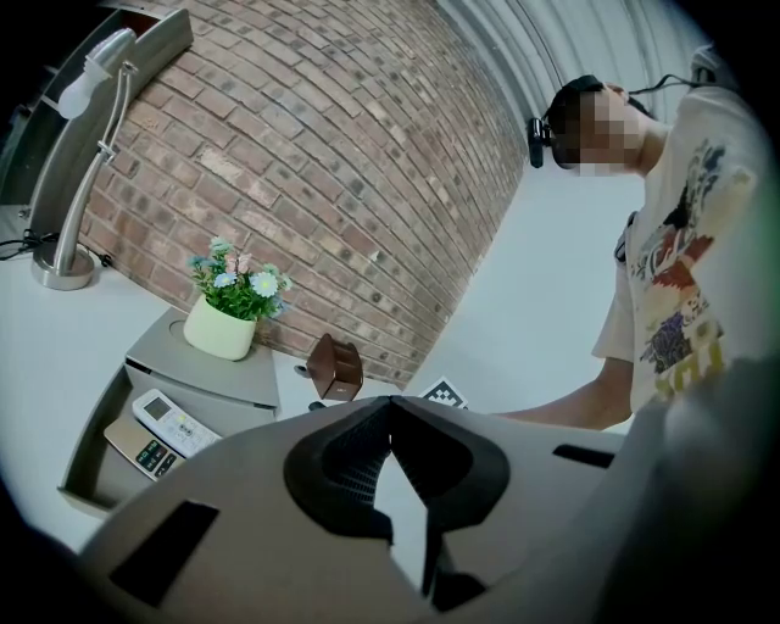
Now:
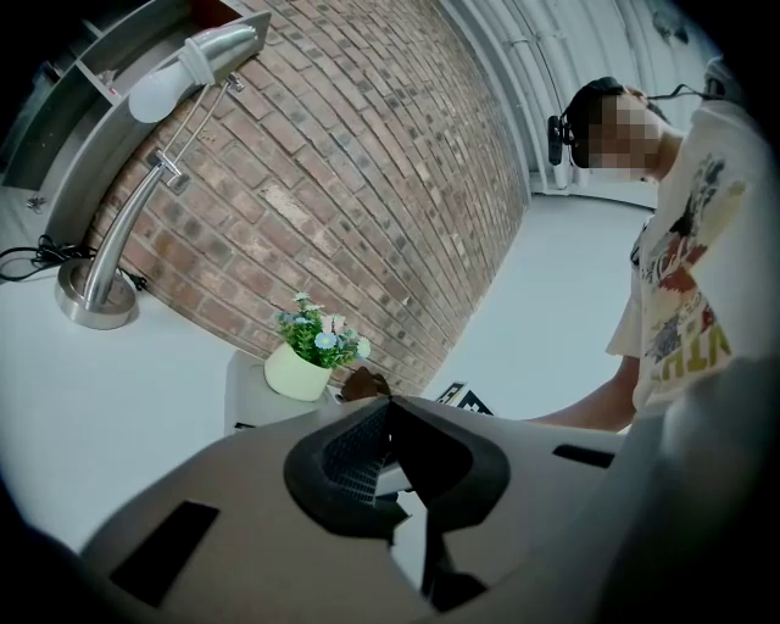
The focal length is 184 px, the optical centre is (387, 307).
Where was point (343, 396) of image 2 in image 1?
[307, 369]
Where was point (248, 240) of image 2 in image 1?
[186, 204]
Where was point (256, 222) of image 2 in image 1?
[194, 186]
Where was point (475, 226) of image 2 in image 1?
[460, 170]
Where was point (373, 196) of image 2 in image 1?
[315, 140]
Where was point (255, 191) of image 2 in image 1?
[191, 159]
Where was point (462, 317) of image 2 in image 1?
[458, 279]
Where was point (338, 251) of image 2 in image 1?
[277, 201]
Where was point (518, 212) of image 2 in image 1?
[517, 162]
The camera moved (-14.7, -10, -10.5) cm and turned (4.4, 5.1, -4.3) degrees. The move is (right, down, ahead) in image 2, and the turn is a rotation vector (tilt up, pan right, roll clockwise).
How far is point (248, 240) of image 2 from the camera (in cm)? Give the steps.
Match in image 1: (186, 204)
Lens distortion: too large to triangulate
Depth by eye ≈ 33.7 cm
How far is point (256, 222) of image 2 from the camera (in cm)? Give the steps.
Match in image 1: (194, 186)
Lens distortion: too large to triangulate
Depth by eye ≈ 33.6 cm
